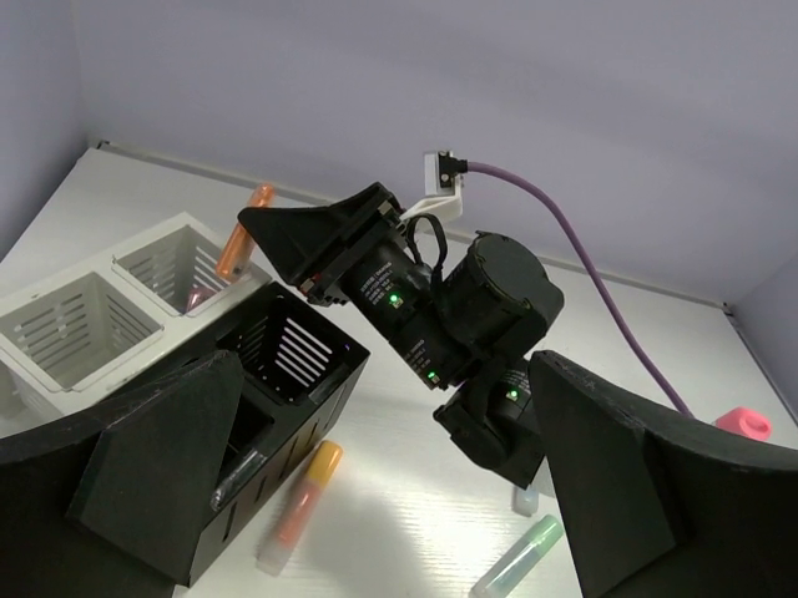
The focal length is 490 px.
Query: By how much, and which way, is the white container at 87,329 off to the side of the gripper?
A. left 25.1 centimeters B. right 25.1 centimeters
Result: A
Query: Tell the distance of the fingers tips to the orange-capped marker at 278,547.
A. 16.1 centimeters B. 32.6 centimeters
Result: B
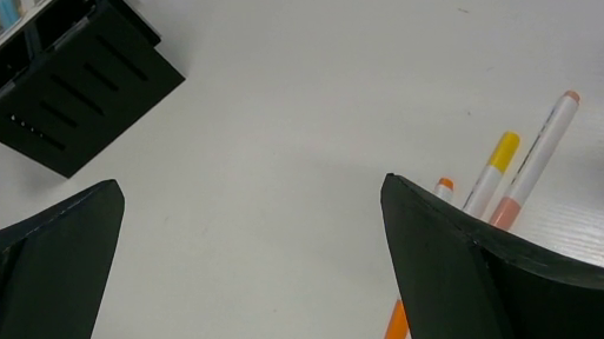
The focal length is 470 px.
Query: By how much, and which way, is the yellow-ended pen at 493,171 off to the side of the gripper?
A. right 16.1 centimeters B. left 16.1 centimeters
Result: A
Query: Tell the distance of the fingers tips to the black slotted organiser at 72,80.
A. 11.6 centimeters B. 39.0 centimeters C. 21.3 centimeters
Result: B
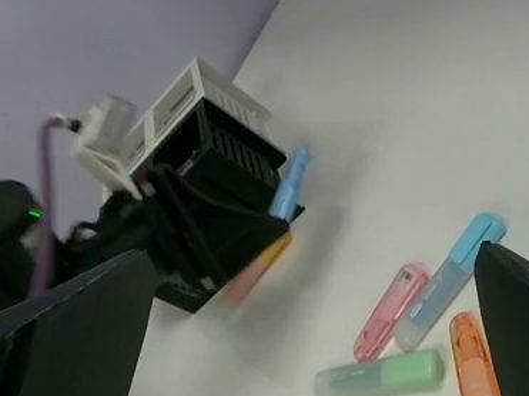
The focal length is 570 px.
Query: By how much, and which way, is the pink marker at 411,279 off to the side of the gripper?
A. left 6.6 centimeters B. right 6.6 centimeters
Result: B
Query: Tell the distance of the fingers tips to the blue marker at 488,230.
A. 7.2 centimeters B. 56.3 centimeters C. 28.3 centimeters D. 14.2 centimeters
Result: C
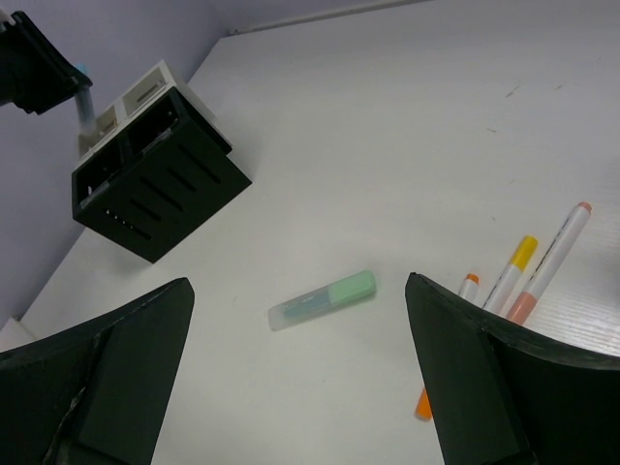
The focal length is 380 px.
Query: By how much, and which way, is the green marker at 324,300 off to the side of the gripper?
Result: right 1.7 centimeters
